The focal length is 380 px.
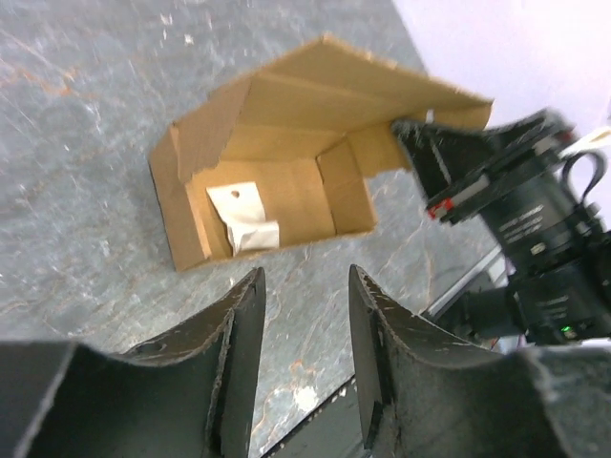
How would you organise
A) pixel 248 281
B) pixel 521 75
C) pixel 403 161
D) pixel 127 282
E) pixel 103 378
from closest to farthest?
pixel 103 378, pixel 248 281, pixel 127 282, pixel 403 161, pixel 521 75

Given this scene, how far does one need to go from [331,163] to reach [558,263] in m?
0.220

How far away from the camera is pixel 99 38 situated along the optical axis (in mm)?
293

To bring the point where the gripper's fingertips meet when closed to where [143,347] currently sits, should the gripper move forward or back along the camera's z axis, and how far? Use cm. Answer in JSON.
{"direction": "back", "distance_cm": 7.6}

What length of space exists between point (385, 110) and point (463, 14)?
52.8 cm

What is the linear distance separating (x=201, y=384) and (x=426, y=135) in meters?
0.277

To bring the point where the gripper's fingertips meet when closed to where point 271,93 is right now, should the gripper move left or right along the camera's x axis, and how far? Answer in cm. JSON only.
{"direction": "left", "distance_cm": 1.9}

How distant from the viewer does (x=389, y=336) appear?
8.1 centimetres

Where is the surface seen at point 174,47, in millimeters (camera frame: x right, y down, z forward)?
(-125, -166, 338)

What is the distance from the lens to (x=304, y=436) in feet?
0.960

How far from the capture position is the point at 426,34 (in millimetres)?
711

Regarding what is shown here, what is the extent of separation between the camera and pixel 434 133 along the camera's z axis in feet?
0.954

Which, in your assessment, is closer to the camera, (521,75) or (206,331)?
(206,331)

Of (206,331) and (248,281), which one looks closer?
(206,331)

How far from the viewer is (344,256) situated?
391mm

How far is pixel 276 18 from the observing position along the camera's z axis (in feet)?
1.479

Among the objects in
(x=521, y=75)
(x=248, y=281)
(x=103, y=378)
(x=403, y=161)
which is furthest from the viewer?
(x=521, y=75)

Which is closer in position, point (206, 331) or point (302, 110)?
point (206, 331)

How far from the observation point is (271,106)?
0.228 metres

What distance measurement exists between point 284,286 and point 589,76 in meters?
0.592

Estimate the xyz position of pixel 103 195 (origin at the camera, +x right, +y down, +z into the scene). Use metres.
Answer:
(-0.144, -0.024, 0.257)

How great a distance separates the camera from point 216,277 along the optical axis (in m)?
0.291

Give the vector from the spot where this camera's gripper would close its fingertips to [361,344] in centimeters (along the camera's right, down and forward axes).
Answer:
(1.6, 1.3, -4.5)

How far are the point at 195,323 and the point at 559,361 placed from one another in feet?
0.253

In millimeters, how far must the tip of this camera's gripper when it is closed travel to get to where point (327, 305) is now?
212

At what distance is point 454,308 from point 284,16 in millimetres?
426

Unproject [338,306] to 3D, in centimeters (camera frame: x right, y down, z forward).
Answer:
(2.6, 7.4, 36.2)
